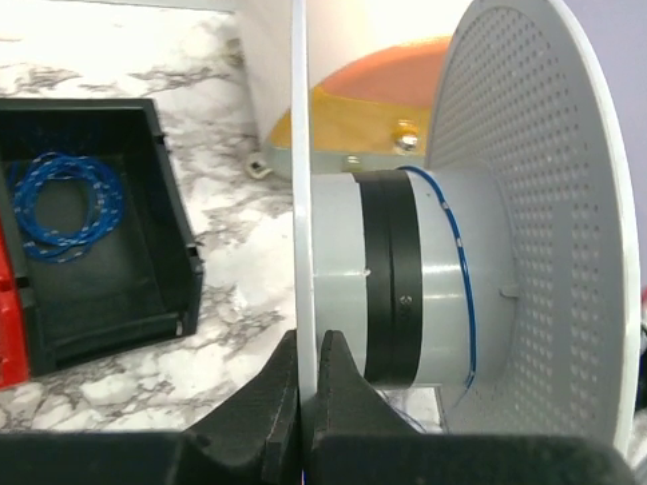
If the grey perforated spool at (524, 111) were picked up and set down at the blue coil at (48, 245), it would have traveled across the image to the left.
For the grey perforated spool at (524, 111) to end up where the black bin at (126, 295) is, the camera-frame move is 224 mm left, 62 mm down and 280 mm forward.
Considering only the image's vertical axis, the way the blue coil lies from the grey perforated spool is down.
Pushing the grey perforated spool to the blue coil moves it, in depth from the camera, farther
